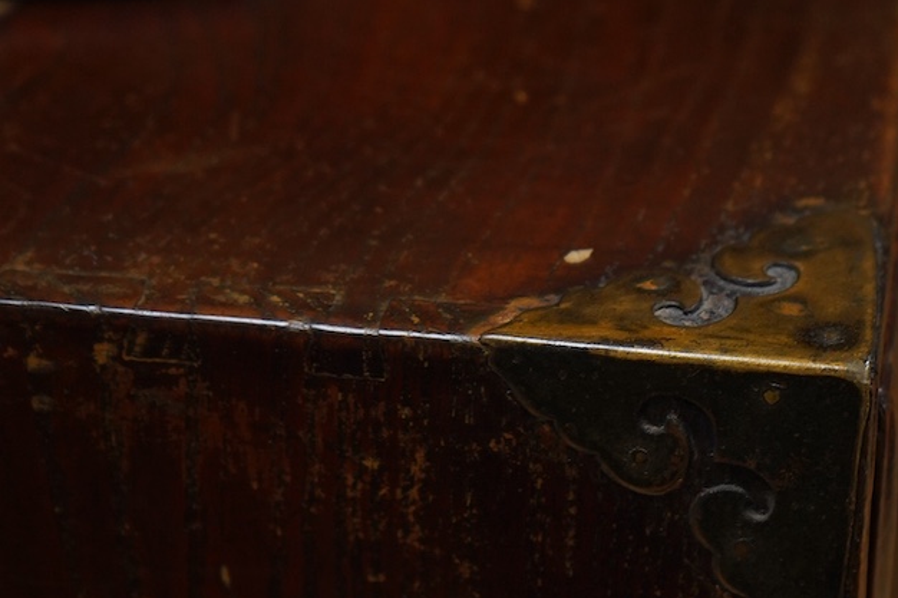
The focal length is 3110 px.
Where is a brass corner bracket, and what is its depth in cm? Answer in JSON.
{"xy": [728, 395], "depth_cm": 45.3}
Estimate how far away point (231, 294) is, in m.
0.462
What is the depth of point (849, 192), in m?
0.493
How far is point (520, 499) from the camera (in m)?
0.466
